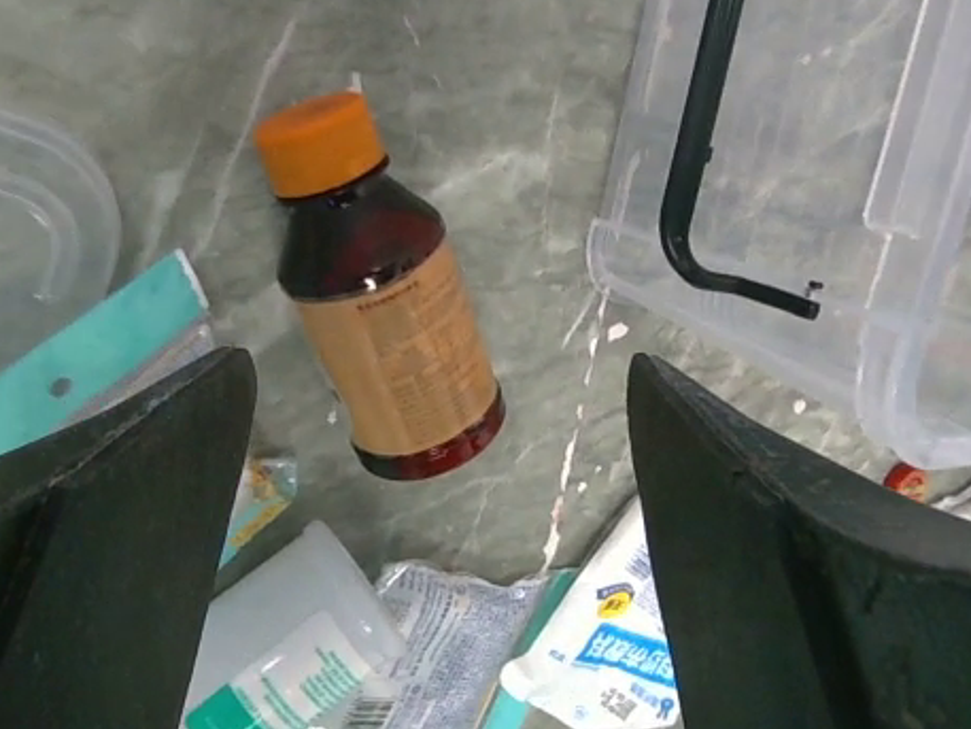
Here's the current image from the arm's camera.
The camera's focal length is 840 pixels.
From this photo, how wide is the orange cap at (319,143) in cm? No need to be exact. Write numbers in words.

three centimetres

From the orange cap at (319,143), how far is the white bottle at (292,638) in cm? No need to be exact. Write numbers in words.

thirteen centimetres

